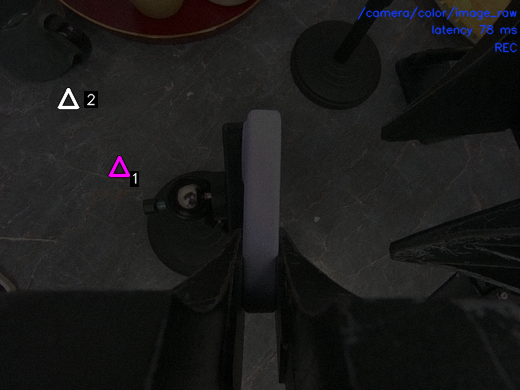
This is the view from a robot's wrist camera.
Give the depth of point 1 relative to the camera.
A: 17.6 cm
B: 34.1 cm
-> B
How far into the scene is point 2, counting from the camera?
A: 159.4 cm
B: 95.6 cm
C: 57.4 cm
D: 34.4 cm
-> D
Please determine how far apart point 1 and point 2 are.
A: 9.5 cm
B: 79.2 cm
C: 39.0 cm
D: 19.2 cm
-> A
